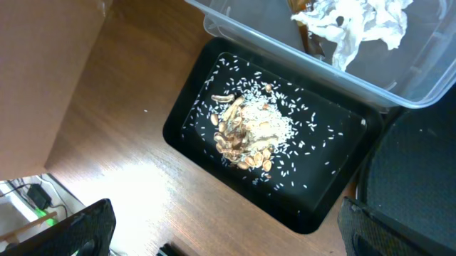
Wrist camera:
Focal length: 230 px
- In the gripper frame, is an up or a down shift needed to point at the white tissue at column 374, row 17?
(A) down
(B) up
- (B)
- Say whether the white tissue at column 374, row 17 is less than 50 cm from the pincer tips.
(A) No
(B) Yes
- (B)
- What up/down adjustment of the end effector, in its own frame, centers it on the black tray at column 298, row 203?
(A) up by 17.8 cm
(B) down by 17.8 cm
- (B)
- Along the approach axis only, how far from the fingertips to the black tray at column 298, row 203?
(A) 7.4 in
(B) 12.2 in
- (A)
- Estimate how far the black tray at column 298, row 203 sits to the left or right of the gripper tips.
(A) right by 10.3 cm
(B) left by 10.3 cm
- (A)
